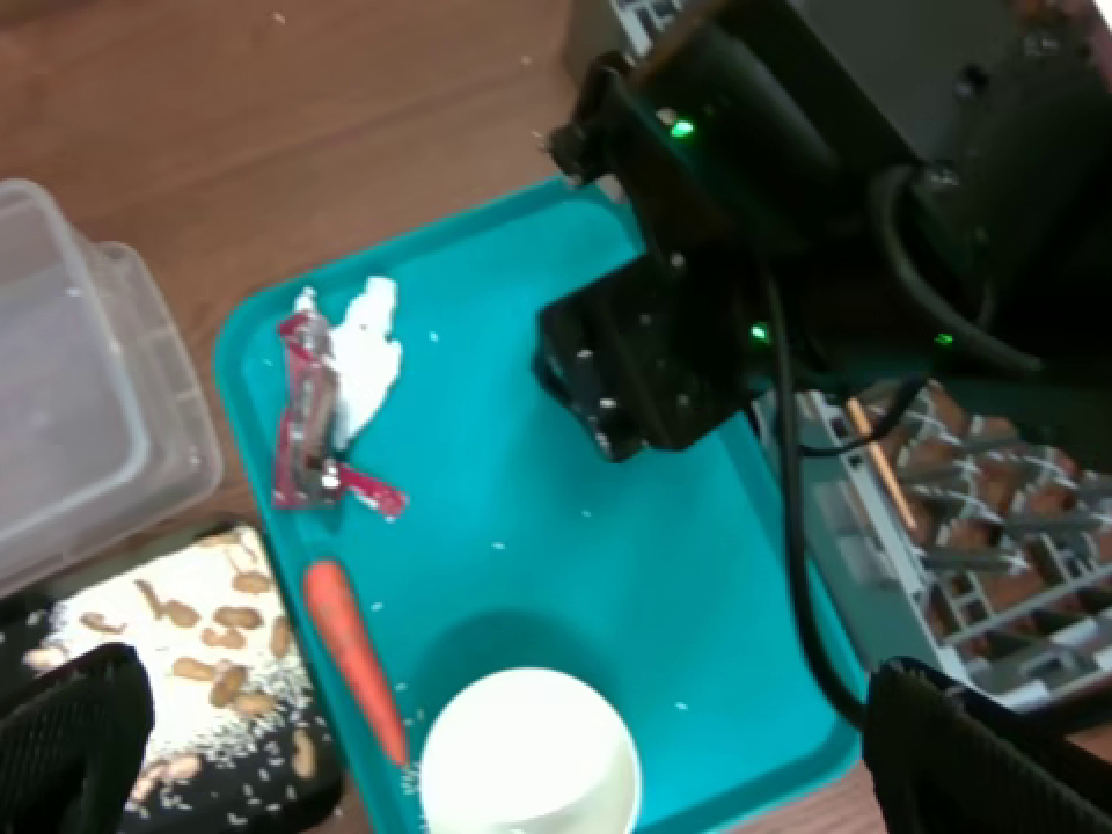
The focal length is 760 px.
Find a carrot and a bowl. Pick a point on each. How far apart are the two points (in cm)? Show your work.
Carrot: at (355, 661), depth ≈ 44.4 cm
Bowl: at (531, 754), depth ≈ 41.9 cm
Gap across the image ≈ 11.2 cm
Depth gap = 44.4 - 41.9 = 2.5 cm
Straight-line distance = √(gap across the image² + depth gap²) = √(11.2² + 2.5²) = 11.5 cm
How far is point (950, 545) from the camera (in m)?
0.465
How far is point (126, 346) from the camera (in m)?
0.418
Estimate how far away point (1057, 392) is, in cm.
15.0
